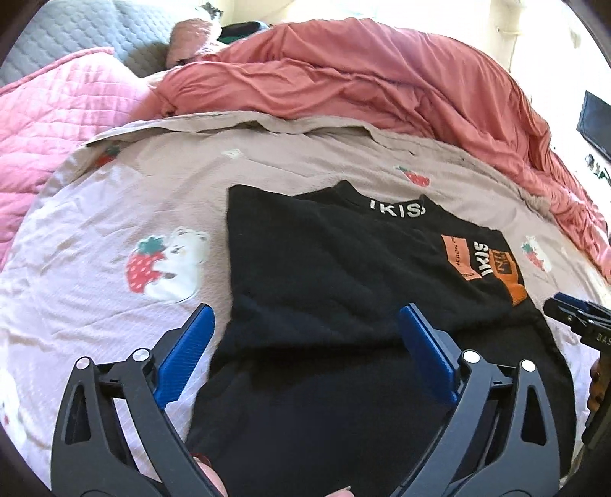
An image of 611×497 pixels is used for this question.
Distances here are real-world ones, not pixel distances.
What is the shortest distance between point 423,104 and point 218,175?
1.757 feet

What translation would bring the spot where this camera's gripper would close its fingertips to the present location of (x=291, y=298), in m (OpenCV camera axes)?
(-0.009, 0.003, 0.029)

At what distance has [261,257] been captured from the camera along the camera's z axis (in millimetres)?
180

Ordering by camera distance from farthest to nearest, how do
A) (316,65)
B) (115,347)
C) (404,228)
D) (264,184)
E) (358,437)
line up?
(316,65) > (264,184) > (404,228) > (115,347) > (358,437)

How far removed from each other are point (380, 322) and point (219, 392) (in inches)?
4.64

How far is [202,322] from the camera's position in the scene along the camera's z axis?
0.100 m

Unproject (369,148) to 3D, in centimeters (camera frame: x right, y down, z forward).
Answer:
(12.9, -19.0, 43.1)

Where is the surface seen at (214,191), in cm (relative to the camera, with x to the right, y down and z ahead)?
(-11.3, -6.6, 27.6)

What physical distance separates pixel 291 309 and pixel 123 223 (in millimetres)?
227

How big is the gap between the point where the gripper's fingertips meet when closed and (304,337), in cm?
2.7

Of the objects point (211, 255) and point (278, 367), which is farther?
point (211, 255)

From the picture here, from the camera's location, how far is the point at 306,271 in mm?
177

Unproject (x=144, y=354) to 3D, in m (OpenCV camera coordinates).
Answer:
(-0.060, 0.041, 0.066)

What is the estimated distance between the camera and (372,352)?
14.8 centimetres

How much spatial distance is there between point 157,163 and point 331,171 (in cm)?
27.6

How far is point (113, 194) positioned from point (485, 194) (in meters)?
0.696

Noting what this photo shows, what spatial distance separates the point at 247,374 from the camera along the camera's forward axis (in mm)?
126

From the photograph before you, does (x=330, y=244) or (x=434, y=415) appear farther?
(x=330, y=244)

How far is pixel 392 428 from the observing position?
109 millimetres

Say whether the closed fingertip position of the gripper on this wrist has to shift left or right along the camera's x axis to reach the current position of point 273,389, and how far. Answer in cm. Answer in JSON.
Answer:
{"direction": "left", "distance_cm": 1.9}

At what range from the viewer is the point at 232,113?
39.7 cm

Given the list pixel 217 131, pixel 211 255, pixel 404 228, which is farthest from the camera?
pixel 217 131

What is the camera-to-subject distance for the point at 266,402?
0.116m

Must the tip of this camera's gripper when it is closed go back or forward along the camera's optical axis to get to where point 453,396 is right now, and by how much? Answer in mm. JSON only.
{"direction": "back", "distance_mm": 76}

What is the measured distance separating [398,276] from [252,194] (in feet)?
0.512

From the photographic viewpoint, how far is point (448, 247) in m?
0.242

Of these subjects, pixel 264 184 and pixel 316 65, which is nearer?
pixel 264 184
